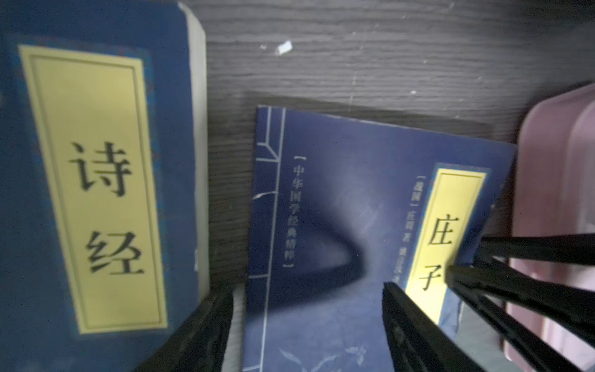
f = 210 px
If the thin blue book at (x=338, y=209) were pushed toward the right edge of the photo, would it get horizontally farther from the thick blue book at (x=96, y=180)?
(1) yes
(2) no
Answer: 1
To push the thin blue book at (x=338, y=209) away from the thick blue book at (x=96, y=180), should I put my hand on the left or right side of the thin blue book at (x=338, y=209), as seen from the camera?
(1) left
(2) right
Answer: 1
